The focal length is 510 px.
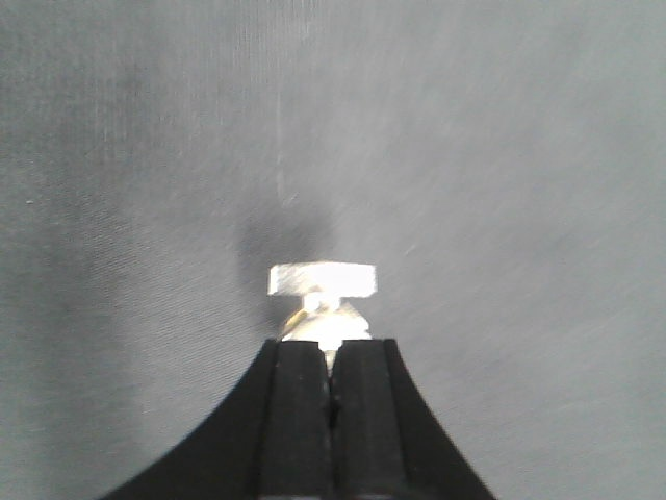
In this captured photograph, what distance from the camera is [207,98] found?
242 mm

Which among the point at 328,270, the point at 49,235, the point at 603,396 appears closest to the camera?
the point at 328,270

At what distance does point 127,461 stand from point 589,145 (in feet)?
0.86

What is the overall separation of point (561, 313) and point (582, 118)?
0.10 m

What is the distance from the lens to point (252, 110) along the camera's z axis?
244 millimetres

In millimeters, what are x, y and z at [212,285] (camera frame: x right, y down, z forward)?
(-49, 27, 233)

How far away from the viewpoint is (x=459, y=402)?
0.25 metres

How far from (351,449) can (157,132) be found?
193mm

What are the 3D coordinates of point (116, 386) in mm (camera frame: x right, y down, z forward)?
(-87, 68, 220)

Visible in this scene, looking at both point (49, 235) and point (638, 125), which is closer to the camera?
point (49, 235)

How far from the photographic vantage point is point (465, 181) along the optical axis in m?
0.26

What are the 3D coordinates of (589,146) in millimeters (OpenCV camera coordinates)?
(135, -40, 259)

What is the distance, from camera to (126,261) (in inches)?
8.97

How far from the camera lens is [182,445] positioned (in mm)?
72

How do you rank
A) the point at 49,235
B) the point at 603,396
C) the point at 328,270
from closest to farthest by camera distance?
the point at 328,270 < the point at 49,235 < the point at 603,396

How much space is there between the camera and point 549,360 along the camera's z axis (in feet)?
0.84

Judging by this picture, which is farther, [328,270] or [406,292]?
[406,292]

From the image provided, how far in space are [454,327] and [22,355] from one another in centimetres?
19.1

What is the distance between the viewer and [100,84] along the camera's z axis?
0.23m

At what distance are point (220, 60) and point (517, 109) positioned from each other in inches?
5.84

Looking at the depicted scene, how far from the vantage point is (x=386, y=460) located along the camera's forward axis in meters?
0.07

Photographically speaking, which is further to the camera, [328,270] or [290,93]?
[290,93]

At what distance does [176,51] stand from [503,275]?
0.19 m
